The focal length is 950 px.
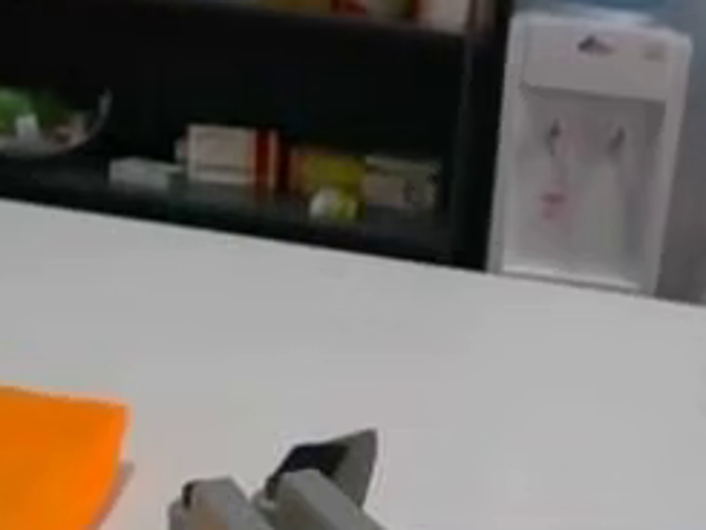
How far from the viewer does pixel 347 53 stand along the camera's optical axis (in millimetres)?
1946

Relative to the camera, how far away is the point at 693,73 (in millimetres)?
1763

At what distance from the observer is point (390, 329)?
0.572m

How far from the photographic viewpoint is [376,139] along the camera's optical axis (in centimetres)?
198.8

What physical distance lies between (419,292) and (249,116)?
1485 millimetres

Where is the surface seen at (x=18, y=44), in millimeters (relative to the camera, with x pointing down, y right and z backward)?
(-477, -706, -2162)

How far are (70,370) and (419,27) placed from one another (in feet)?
4.143

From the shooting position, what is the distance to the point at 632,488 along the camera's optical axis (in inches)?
16.54

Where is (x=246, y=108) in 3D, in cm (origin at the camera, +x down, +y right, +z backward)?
(-33.3, -21.6, -205.2)

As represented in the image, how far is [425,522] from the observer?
0.397 metres

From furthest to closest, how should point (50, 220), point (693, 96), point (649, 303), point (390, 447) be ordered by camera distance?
point (693, 96) → point (50, 220) → point (649, 303) → point (390, 447)

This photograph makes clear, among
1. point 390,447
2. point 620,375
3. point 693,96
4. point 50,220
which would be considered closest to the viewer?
point 390,447

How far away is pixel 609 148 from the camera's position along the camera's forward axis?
152.9cm

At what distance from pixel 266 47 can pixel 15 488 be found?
1.691 metres

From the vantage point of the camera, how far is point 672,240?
6.131 feet

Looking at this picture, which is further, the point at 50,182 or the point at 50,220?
the point at 50,182

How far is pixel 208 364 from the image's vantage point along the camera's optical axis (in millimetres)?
527

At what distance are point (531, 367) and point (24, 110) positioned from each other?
5.436 feet

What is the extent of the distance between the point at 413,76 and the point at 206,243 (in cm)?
129.2

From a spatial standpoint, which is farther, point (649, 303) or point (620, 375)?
point (649, 303)

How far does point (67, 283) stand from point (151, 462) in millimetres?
217

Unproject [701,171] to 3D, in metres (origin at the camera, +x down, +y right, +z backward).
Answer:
(-0.188, 0.702, -1.815)

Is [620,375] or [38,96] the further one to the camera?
[38,96]
